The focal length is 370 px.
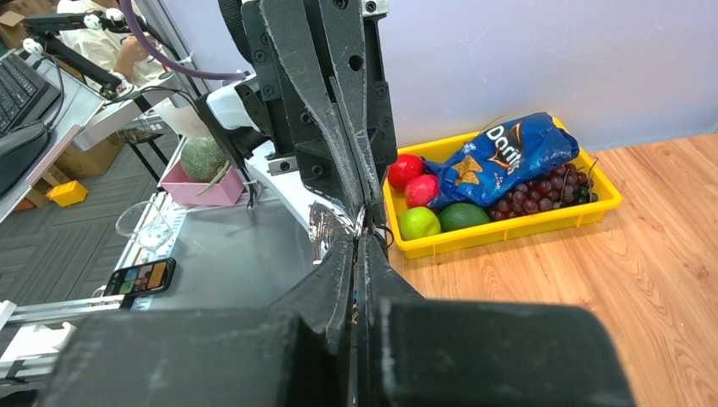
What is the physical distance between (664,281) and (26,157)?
0.86m

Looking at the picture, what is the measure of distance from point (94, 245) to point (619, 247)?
2473 mm

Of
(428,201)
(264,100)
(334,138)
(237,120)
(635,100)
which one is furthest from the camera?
(635,100)

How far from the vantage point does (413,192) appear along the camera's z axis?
672mm

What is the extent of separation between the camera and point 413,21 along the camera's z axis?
23.98 inches

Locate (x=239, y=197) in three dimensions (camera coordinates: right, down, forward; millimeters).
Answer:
(-281, -15, 855)

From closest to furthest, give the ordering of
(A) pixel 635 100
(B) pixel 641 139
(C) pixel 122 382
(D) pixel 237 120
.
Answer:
(C) pixel 122 382 → (D) pixel 237 120 → (A) pixel 635 100 → (B) pixel 641 139

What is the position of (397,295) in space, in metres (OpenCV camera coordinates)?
(0.009, 0.021, 0.085)

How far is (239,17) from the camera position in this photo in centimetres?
19.8

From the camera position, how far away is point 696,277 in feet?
1.76

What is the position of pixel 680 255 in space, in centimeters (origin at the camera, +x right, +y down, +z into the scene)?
(49.7, 8.1, 56.3)

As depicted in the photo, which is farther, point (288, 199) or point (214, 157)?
point (214, 157)

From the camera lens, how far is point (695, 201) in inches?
24.32

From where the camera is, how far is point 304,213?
0.52m

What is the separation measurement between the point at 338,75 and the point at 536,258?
55.3 centimetres

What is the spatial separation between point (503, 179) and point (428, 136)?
20.2 centimetres

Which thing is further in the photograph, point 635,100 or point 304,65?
point 635,100

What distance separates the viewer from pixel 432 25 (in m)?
0.61

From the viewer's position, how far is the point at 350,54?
0.18 m

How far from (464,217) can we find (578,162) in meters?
0.23

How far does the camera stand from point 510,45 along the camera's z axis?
638mm

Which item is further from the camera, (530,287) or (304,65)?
(530,287)

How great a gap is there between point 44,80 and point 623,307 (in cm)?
86.4
